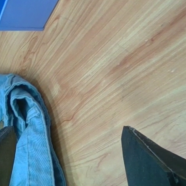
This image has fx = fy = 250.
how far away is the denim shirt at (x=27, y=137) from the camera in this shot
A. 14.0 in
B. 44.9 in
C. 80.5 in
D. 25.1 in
A
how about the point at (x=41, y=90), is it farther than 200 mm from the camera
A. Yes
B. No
A
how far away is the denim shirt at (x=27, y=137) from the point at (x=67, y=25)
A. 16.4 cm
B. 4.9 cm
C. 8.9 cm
A
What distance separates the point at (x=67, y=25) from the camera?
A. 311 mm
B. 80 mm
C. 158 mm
A
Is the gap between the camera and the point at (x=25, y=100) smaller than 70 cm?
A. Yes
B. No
A
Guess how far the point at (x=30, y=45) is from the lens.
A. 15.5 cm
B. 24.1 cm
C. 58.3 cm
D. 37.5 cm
D
